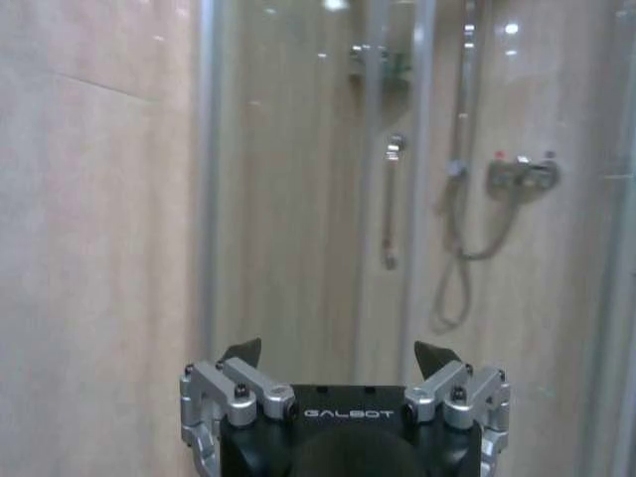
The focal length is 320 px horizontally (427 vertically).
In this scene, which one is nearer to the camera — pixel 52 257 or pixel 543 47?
pixel 52 257

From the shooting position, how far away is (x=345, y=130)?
1.137 m

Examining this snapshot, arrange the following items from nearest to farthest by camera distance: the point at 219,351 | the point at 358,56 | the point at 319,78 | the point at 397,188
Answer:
1. the point at 219,351
2. the point at 319,78
3. the point at 358,56
4. the point at 397,188

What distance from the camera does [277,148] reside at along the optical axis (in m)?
0.818

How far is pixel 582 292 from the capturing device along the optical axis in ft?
3.449

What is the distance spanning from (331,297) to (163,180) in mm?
692

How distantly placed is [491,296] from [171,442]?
1067 mm

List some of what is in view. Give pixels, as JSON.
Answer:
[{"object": "glass", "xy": [297, 179]}]

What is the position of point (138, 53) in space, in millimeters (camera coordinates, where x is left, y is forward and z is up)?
(312, 547, 235)

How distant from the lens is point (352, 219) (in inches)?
48.93

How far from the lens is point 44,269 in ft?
1.534

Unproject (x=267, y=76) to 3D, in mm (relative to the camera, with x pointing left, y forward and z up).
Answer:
(132, 768, 290)

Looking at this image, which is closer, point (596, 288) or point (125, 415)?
point (125, 415)

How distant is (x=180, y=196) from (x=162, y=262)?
102 mm

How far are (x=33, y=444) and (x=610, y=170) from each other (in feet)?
4.795

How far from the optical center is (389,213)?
136.2 cm

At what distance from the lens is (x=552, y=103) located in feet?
3.524

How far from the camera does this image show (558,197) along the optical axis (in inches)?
42.24
